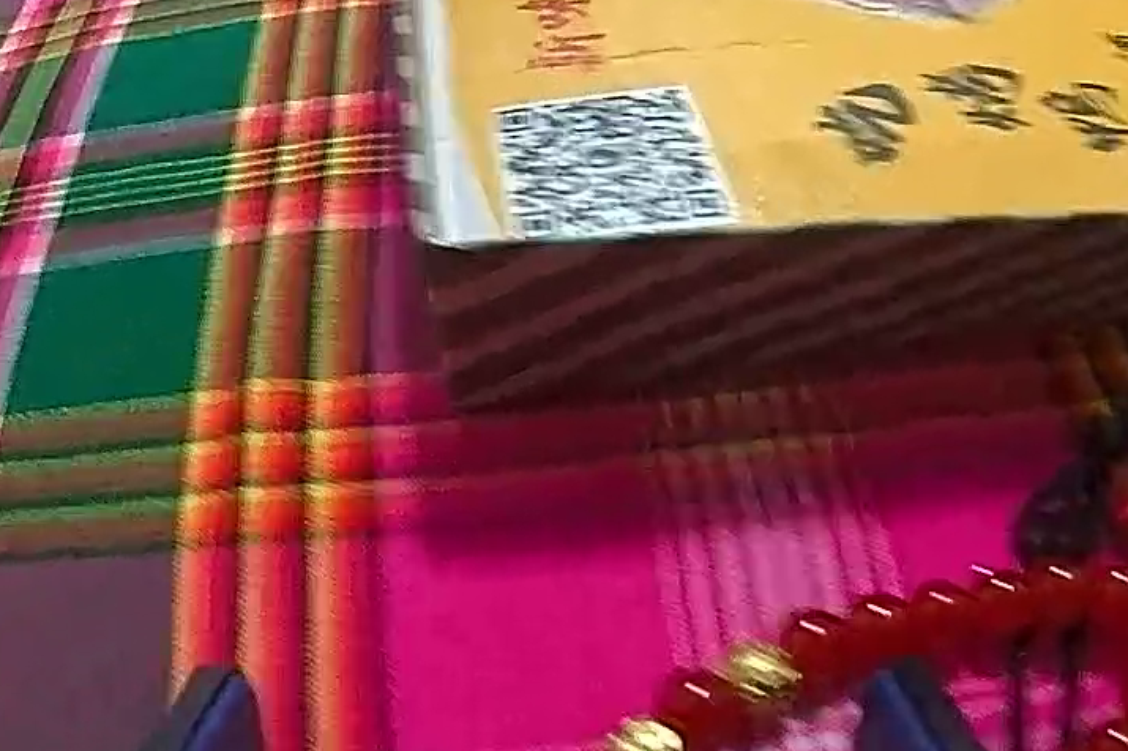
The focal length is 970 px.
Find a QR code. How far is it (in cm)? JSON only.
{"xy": [606, 160], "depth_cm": 17.5}
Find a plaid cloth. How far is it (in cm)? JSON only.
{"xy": [98, 409], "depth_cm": 14.9}
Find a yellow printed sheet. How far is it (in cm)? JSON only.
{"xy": [1001, 26], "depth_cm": 20.2}
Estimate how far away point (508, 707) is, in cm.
12.2
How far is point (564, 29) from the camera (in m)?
0.20
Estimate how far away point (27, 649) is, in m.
0.12
